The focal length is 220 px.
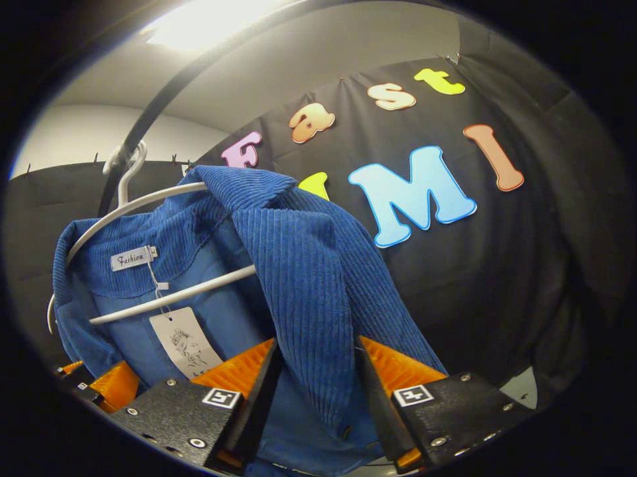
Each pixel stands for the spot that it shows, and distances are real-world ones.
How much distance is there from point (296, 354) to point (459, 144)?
0.780m

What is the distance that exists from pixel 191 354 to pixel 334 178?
711mm

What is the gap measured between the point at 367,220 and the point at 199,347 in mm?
588

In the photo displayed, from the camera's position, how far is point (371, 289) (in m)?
0.141

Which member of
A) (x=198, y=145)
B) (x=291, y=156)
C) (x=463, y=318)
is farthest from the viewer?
(x=198, y=145)

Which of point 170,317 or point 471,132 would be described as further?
point 471,132

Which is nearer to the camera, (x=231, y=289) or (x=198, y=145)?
(x=231, y=289)

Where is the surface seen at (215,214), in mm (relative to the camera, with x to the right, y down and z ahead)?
(-87, -23, 165)

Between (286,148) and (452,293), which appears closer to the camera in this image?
(452,293)

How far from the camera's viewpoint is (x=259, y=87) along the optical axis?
164.1cm

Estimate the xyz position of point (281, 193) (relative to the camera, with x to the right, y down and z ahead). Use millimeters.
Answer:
(-23, -32, 128)

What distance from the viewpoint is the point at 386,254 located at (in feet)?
1.885

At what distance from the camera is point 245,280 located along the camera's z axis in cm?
16.6

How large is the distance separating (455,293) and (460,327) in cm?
12.1

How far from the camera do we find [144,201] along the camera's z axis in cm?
14.0

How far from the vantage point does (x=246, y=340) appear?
15.2 centimetres

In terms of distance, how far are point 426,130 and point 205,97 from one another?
222.4 cm

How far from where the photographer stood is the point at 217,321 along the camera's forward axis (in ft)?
0.492

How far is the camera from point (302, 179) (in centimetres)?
79.4

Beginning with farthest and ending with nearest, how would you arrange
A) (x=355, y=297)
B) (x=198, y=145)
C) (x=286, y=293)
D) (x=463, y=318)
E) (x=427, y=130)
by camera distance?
(x=198, y=145)
(x=427, y=130)
(x=463, y=318)
(x=355, y=297)
(x=286, y=293)

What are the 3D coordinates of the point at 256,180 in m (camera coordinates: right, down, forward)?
(-0.042, -0.044, 0.134)

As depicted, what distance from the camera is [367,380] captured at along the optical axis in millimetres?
81

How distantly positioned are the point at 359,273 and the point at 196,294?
0.430 feet
